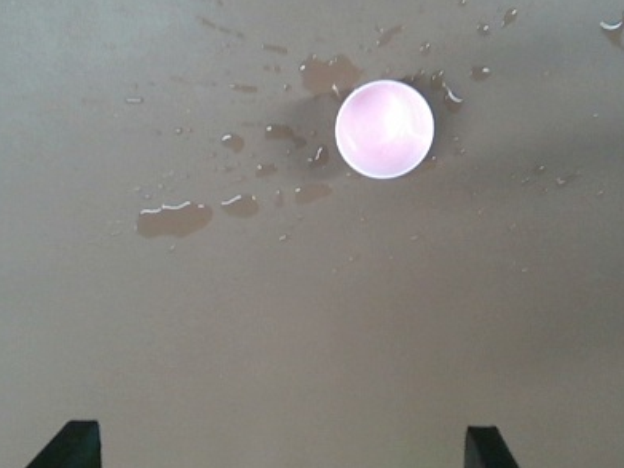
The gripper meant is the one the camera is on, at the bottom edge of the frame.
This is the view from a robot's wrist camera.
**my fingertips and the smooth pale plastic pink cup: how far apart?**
40.8cm

